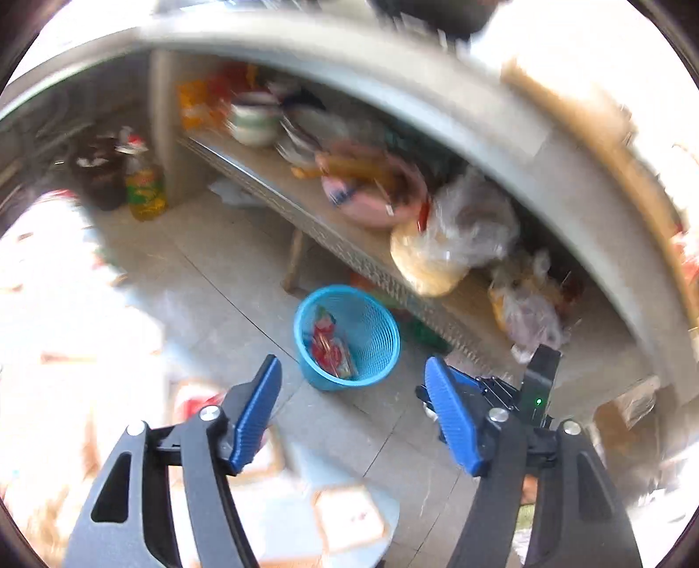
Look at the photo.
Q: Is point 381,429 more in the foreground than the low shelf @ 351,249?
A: no
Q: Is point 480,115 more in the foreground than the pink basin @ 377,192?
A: yes
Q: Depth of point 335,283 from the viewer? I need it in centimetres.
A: about 96.3cm
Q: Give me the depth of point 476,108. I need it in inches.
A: about 8.5in
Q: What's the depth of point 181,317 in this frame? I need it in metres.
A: about 0.704m
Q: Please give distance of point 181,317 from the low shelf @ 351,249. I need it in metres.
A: about 0.554m
